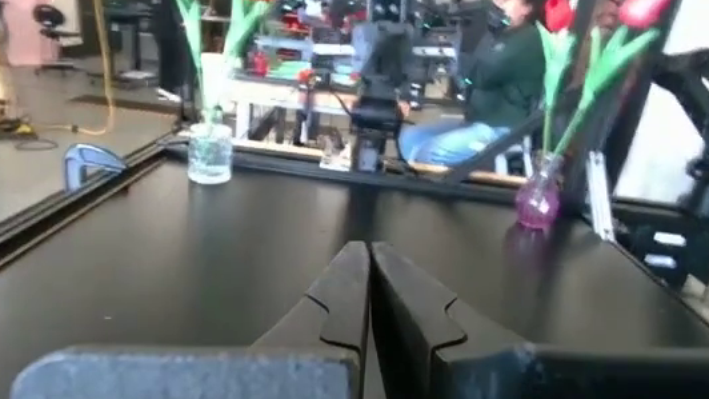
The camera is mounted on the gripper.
The surface at (x=527, y=275) and the surface at (x=39, y=24) differ in depth, and the closer of them is the surface at (x=527, y=275).
Looking at the surface at (x=244, y=103) and the surface at (x=377, y=50), what sits nearer the lens is the surface at (x=377, y=50).
Seen from the camera, the surface at (x=101, y=244) lies at a depth of 18.1 in.
